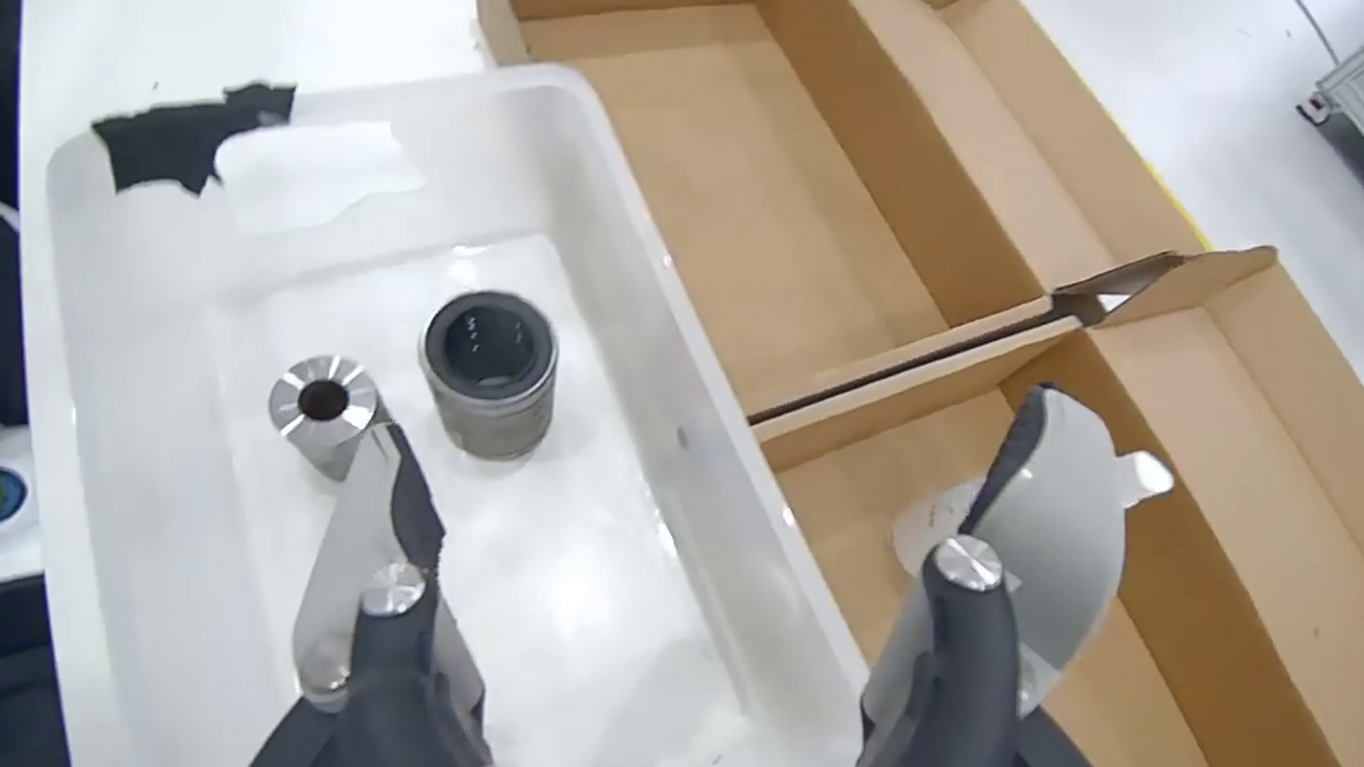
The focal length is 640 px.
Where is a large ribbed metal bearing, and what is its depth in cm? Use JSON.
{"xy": [486, 349], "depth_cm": 26.5}
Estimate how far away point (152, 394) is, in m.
0.246
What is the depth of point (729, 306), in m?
0.356
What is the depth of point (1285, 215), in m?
1.791
